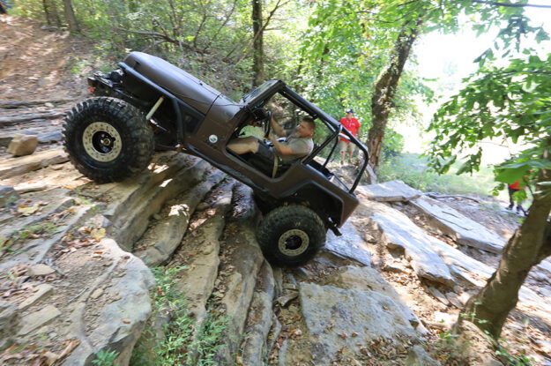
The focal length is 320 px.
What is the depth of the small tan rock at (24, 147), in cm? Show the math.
Endpoints: (8, 145), (37, 145)
Actual span ≈ 35.1 cm
Span in pixels = 37 - 8 = 29 px
Depth = focal length · actual span / span in pixels = 320 · 35.1 / 29 = 387.3 cm
